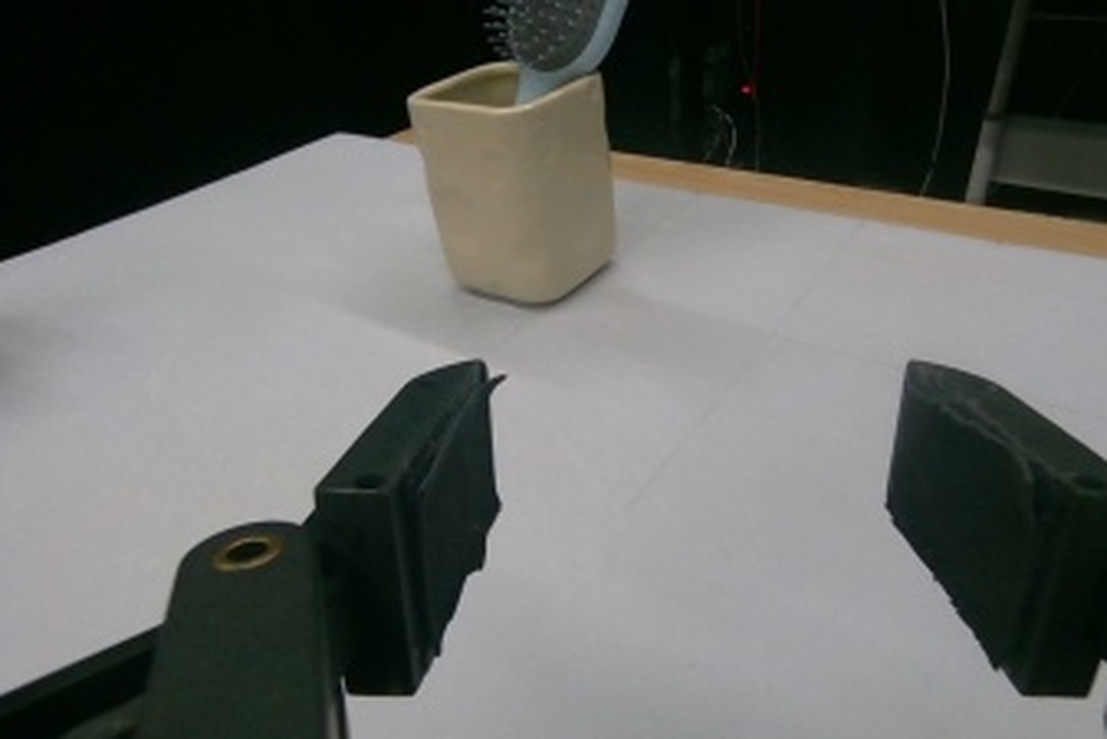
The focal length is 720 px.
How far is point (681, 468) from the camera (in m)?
0.285
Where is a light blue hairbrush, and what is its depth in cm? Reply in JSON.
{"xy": [553, 34], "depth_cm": 36.0}
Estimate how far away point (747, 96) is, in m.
2.023
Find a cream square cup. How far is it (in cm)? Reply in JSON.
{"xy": [517, 162], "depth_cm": 33.7}
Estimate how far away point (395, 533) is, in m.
0.070
